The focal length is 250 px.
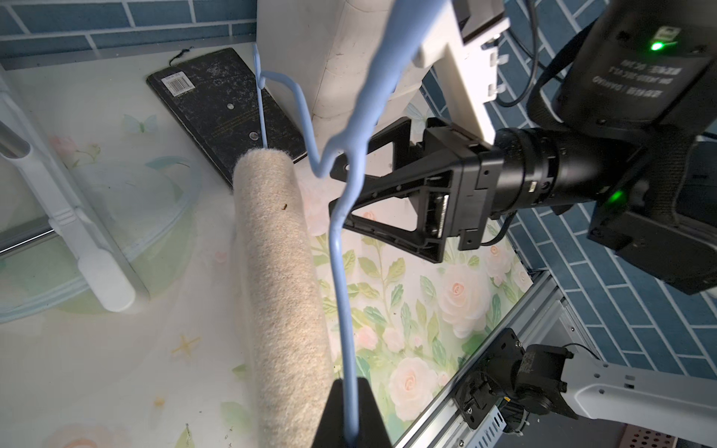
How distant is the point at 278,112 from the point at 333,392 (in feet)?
1.486

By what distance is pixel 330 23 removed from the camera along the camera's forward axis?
0.293 m

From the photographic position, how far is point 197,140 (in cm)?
37.8

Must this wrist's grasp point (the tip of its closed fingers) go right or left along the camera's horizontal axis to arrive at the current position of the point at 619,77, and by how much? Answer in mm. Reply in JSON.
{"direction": "right", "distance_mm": 137}

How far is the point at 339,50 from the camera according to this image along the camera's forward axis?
31.0cm

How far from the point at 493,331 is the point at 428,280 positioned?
7.15 inches

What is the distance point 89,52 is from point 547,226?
91.6 centimetres

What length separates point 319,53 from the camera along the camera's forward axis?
33.0 cm

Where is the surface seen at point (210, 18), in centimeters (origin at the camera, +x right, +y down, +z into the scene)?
(-25.0, -37.3, 45.0)

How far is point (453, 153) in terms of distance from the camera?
150mm

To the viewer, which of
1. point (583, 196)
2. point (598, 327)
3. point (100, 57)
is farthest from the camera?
point (598, 327)

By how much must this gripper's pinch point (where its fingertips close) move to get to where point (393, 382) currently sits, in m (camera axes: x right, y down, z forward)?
(0.072, 0.171, 0.321)

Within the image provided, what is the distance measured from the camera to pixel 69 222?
0.926 ft

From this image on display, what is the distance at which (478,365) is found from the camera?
0.473 m

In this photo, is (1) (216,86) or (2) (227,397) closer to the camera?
(2) (227,397)

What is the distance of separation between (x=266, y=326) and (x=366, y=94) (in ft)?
0.469

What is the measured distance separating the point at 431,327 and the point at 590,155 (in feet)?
1.204

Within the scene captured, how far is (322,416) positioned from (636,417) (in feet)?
1.416

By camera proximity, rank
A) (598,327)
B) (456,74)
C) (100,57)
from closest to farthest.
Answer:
(456,74) < (100,57) < (598,327)

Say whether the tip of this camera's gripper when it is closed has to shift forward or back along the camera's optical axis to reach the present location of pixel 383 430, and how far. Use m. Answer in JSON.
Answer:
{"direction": "back", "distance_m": 0.028}

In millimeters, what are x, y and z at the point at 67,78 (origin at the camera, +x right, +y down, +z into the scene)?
(-398, -215, 354)

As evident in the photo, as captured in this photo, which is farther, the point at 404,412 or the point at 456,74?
the point at 404,412

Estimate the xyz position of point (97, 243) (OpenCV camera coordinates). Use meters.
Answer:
(-0.290, 0.004, 0.287)

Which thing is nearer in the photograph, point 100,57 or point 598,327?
point 100,57

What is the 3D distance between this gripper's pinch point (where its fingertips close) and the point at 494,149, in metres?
0.142

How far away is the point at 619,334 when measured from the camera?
57.5 cm

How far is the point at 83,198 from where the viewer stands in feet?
1.034
